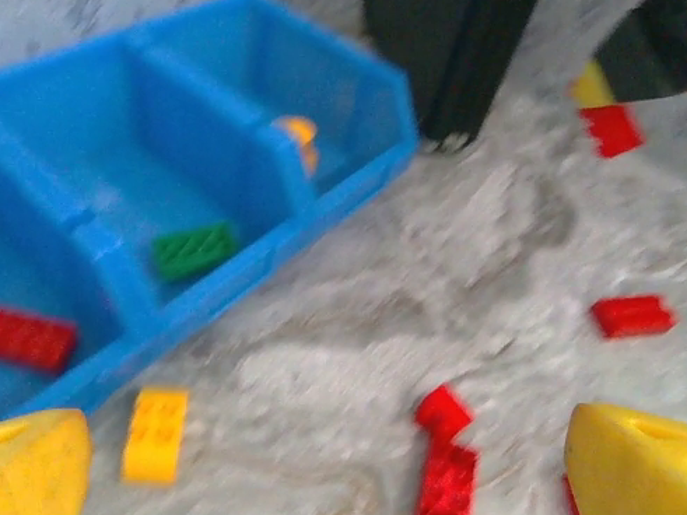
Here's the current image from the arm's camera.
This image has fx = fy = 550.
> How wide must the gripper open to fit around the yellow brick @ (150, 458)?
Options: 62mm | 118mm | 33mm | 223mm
33mm
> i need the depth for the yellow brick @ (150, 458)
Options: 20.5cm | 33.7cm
33.7cm
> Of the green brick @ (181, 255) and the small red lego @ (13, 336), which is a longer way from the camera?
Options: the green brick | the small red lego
the green brick
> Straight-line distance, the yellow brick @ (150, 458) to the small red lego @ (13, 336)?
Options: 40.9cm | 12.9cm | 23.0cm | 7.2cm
12.9cm
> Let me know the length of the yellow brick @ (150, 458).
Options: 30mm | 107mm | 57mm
57mm
